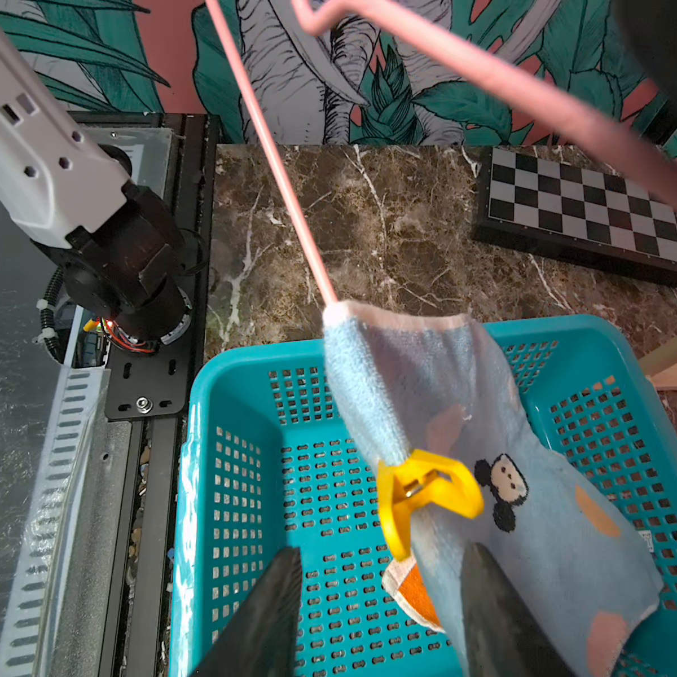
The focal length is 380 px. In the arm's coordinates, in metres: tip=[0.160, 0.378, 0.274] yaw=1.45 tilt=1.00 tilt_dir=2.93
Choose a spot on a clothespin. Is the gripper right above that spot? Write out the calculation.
Clothespin: pixel (426, 487)
Spot straight below the gripper: (334, 578)
Gap right in the image: about 0.016 m
Gap up in the image: about 0.020 m
Image right, in the arm's axes = (cos(yaw), sin(yaw)) = (cos(1.45), sin(1.45)) = (0.121, 0.993)
Image up, in the arm's axes = (-sin(yaw), cos(yaw)) = (-0.993, 0.121)
Move = gap right * image right + gap up * image up = 0.016 * (0.121, 0.993) + 0.020 * (-0.993, 0.121) = (-0.018, 0.018) m
Target = tip + move = (0.160, 0.378) + (-0.018, 0.018) = (0.142, 0.396) m
Distance to move = sqrt((-0.018)^2 + 0.018^2) = 0.025 m
Lined up (within 0.02 m)? 0.025 >= 0.02, so no
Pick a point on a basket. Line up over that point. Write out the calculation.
Basket: pixel (225, 376)
Spot straight below the gripper: (334, 578)
Gap right in the image: about -0.091 m
Gap up in the image: about 0.116 m
Image right, in the arm's axes = (cos(yaw), sin(yaw)) = (cos(1.45), sin(1.45)) = (0.121, 0.993)
Image up, in the arm's axes = (-sin(yaw), cos(yaw)) = (-0.993, 0.121)
Move = gap right * image right + gap up * image up = -0.091 * (0.121, 0.993) + 0.116 * (-0.993, 0.121) = (-0.126, -0.076) m
Target = tip + move = (0.160, 0.378) + (-0.126, -0.076) = (0.034, 0.302) m
Distance to move = sqrt((-0.126)^2 + (-0.076)^2) = 0.147 m
Already lined up (within 0.02 m)? 0.147 >= 0.02, so no
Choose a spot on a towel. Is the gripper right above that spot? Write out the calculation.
Towel: pixel (543, 545)
Spot straight below the gripper: (334, 578)
Gap right in the image: about 0.140 m
Gap up in the image: about 0.019 m
Image right, in the arm's axes = (cos(yaw), sin(yaw)) = (cos(1.45), sin(1.45)) = (0.121, 0.993)
Image up, in the arm's axes = (-sin(yaw), cos(yaw)) = (-0.993, 0.121)
Move = gap right * image right + gap up * image up = 0.140 * (0.121, 0.993) + 0.019 * (-0.993, 0.121) = (-0.002, 0.141) m
Target = tip + move = (0.160, 0.378) + (-0.002, 0.141) = (0.158, 0.519) m
Distance to move = sqrt((-0.002)^2 + 0.141^2) = 0.141 m
Lined up (within 0.02 m)? 0.141 >= 0.02, so no
